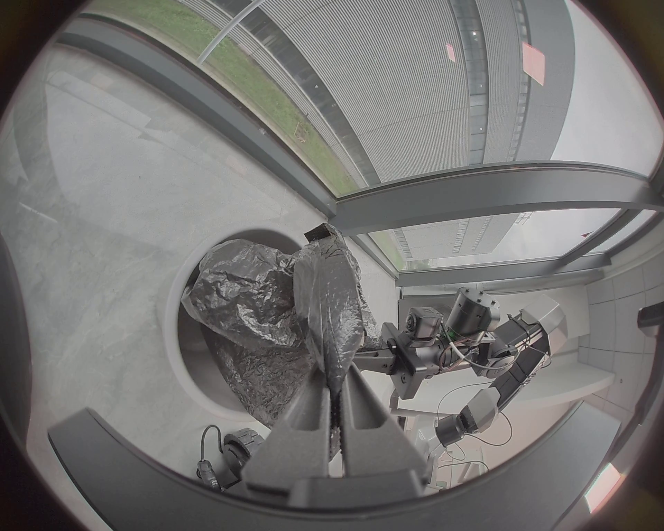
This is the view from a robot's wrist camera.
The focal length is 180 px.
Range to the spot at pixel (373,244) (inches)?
46.4 inches
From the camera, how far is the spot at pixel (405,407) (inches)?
63.0 inches
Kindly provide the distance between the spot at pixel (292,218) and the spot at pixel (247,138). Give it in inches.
11.2 inches
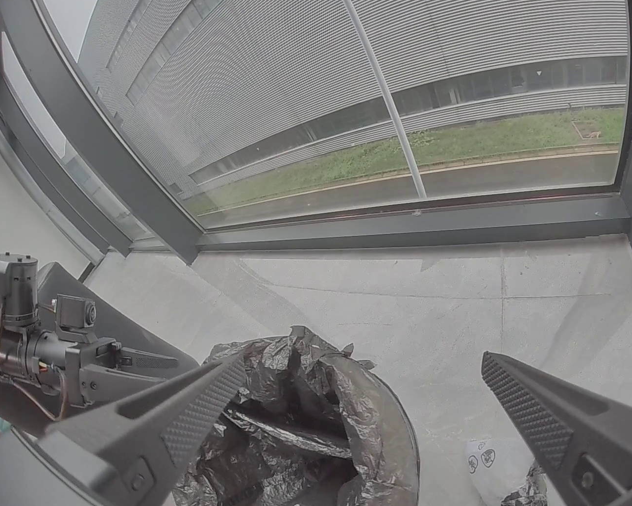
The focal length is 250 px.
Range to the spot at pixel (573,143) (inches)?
10.8 inches
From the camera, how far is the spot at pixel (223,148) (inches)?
26.3 inches
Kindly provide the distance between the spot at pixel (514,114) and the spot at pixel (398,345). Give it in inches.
17.7 inches
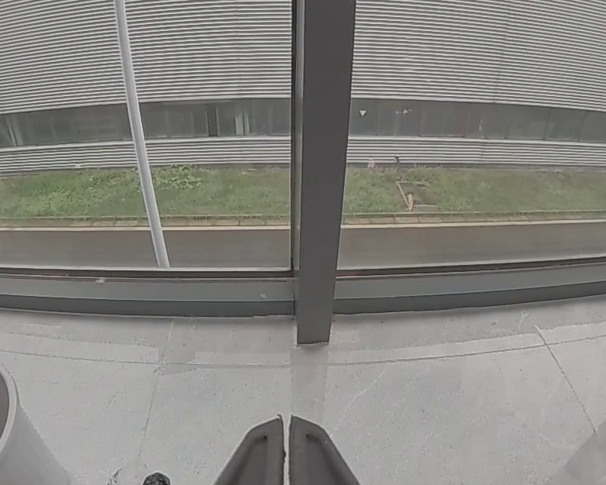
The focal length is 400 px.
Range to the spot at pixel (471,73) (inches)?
26.1 inches
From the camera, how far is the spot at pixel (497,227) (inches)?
33.9 inches
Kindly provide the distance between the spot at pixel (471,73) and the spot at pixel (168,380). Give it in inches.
31.0 inches
